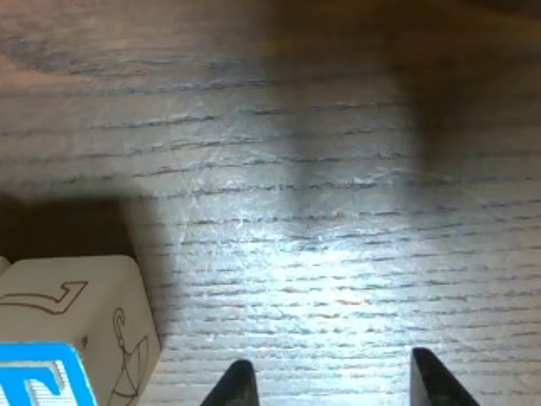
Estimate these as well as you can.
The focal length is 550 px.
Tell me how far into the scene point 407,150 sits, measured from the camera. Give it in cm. Approximately 10.6cm.
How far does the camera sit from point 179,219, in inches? The depth is 4.7in.
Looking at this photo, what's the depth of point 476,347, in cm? It's roughly 12.3cm from the lens.
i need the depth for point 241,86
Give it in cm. That's 10.6cm.
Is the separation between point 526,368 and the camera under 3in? No.
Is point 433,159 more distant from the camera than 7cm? Yes.
